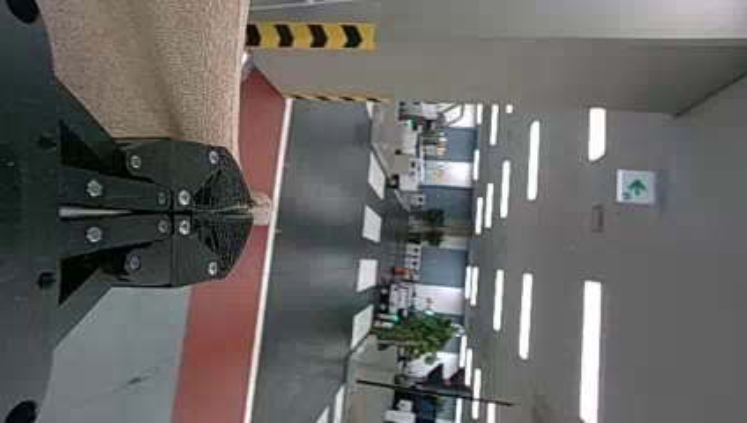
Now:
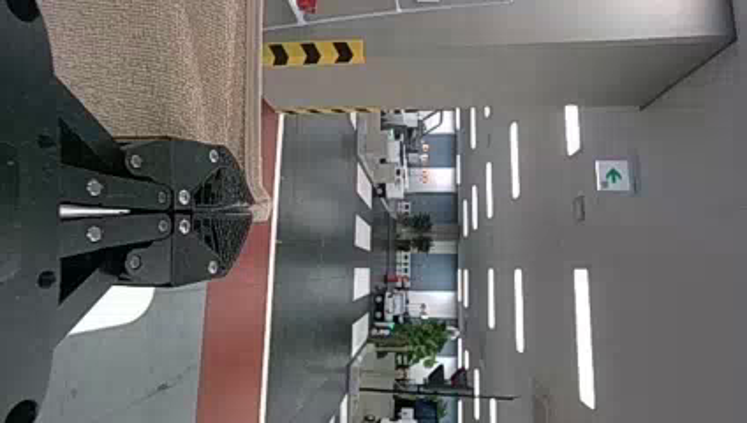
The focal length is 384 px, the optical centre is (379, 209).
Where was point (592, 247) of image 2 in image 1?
[607, 260]
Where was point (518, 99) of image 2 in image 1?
[540, 98]
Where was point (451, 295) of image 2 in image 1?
[459, 291]
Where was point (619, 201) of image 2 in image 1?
[640, 215]
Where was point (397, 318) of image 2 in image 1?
[401, 311]
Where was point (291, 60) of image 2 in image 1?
[297, 42]
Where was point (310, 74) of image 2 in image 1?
[317, 59]
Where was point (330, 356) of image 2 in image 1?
[328, 347]
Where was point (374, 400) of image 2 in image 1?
[372, 393]
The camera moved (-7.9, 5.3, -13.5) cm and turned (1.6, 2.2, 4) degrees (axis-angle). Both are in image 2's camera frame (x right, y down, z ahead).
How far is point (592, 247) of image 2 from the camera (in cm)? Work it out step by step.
Match in image 1: (607, 260)
Lens distortion: small
Without the rotation = (607, 260) rotated by (-1.6, -2.2, -4) degrees = (592, 254)
Shift in y = 254 - 247 = 7 px, too small to triangulate
Depth by eye ~ 348.4 cm
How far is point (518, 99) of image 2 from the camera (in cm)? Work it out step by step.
Match in image 1: (540, 98)
Lens distortion: small
Without the rotation = (540, 98) rotated by (-1.6, -2.2, -4) degrees = (514, 101)
Shift in x = 514 - 518 = -4 px, too small to triangulate
Depth by eye ~ 263.5 cm
